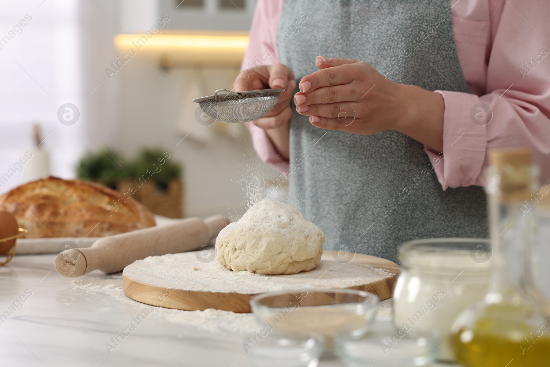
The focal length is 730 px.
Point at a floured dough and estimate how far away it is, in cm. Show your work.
Location: (271, 240)
Endpoints: (216, 243), (323, 239)
Span in pixels = √((323 − 216)² + (243 − 239)²) = 107 px
Actual span ≈ 14.5 cm
Distance from the camera = focal length × actual span / span in pixels = 730 × 14.5 / 107 = 98.9 cm
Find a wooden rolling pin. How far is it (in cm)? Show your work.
Location: (140, 246)
Endpoints: (55, 268), (229, 222)
Span in pixels = √((229 − 55)² + (268 − 222)²) = 180 px
Actual span ≈ 27.1 cm
Distance from the camera = focal length × actual span / span in pixels = 730 × 27.1 / 180 = 109.9 cm
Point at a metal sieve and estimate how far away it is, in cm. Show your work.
Location: (238, 104)
Endpoints: (200, 108), (277, 100)
Span in pixels = √((277 − 200)² + (108 − 100)²) = 77 px
Actual span ≈ 11.0 cm
Distance from the camera = focal length × actual span / span in pixels = 730 × 11.0 / 77 = 104.3 cm
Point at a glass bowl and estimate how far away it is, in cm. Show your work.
Location: (315, 312)
Endpoints: (252, 312), (376, 310)
Span in pixels = √((376 − 252)² + (312 − 310)²) = 124 px
Actual span ≈ 12.2 cm
Distance from the camera = focal length × actual span / span in pixels = 730 × 12.2 / 124 = 71.8 cm
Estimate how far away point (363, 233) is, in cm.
115.8
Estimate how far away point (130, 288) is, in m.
0.937
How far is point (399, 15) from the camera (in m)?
1.103
